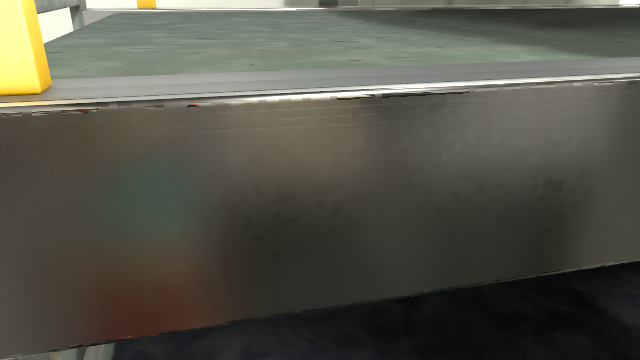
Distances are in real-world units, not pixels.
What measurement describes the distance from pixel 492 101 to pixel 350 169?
8.3 cm

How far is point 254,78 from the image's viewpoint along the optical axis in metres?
0.247

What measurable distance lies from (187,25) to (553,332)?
67.9 cm

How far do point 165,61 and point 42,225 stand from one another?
156mm

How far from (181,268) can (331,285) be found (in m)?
0.083

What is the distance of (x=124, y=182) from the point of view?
217 millimetres

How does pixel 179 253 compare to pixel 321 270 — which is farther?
pixel 321 270

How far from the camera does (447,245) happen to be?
0.907 feet

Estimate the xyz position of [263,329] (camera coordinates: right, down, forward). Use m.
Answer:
(-0.086, 0.226, 0.718)

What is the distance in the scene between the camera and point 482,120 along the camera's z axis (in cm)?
25.0

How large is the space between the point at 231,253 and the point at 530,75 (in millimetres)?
186

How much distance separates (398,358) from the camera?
664mm

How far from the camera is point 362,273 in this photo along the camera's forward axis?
26.9 cm

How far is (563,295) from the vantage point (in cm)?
79.9

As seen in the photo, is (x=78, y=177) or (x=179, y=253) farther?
(x=179, y=253)

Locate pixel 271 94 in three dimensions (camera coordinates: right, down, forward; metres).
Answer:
(-0.022, -0.040, 0.220)

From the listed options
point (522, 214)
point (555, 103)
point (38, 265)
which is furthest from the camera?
point (522, 214)

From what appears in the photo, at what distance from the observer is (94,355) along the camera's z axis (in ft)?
4.514

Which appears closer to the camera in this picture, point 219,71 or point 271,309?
point 271,309

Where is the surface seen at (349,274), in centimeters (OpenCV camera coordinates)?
(1.7, 5.3, 26.7)

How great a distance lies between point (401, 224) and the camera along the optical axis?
26.3 cm

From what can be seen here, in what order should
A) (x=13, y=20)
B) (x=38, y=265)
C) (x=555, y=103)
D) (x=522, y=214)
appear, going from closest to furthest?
(x=13, y=20) < (x=38, y=265) < (x=555, y=103) < (x=522, y=214)

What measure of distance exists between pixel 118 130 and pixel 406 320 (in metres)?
0.624
